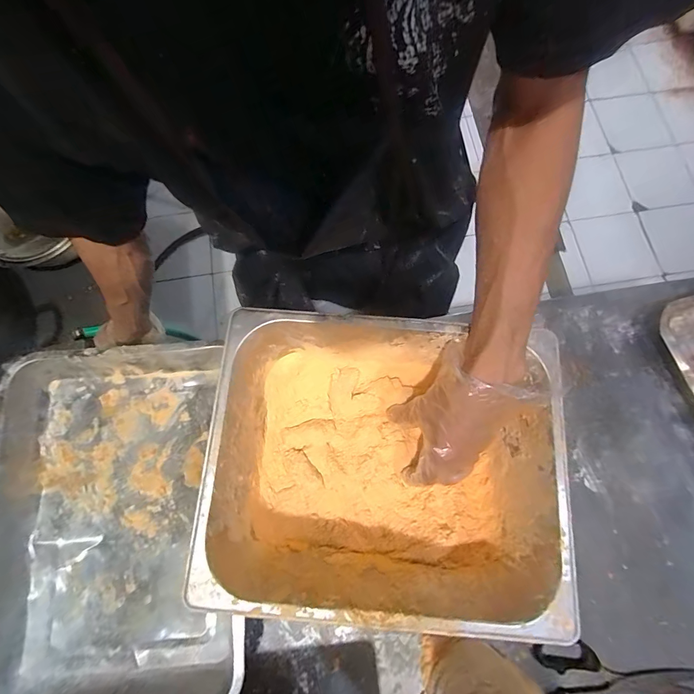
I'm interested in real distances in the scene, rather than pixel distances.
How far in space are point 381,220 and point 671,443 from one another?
465mm

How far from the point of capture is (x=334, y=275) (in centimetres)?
42.9

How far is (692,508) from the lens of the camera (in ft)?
1.423

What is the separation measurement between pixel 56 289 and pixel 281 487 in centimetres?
64.3

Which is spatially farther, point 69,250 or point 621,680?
point 69,250

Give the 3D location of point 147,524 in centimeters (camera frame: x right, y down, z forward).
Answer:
(-24.5, 21.8, 43.6)

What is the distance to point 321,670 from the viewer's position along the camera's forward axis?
0.398m

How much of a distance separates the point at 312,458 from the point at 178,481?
0.172 m

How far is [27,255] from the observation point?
0.703 m

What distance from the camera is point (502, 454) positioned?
0.406 metres

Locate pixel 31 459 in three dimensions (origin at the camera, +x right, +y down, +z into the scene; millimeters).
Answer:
(-378, 135, 426)

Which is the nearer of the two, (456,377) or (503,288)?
(503,288)

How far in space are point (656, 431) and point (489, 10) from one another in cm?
51.5

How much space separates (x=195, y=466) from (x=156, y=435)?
0.217ft

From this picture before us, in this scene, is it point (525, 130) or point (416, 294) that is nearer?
point (525, 130)

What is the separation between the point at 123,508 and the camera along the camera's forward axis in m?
0.439

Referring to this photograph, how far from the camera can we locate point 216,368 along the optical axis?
482 mm

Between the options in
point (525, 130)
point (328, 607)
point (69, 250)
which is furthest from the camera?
point (69, 250)

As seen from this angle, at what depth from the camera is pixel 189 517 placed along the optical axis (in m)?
0.439

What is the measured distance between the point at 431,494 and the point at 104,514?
0.401 meters

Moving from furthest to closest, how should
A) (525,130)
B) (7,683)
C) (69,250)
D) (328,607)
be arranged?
(69,250)
(7,683)
(328,607)
(525,130)

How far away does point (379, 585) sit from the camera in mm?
330

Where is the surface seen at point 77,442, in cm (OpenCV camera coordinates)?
(-34.1, 12.0, 45.0)
